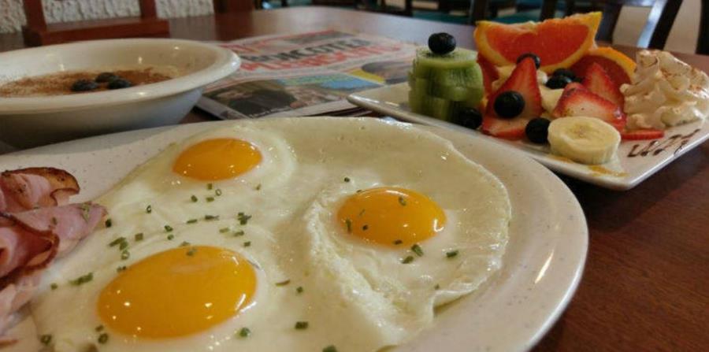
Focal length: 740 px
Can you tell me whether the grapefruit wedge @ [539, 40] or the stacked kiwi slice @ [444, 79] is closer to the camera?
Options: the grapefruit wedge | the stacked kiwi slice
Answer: the stacked kiwi slice
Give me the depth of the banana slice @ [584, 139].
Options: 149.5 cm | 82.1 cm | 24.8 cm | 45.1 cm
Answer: 45.1 cm
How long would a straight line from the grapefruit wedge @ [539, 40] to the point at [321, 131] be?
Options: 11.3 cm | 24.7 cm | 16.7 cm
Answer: 24.7 cm
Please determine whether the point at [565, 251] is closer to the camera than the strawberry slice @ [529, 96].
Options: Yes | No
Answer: Yes
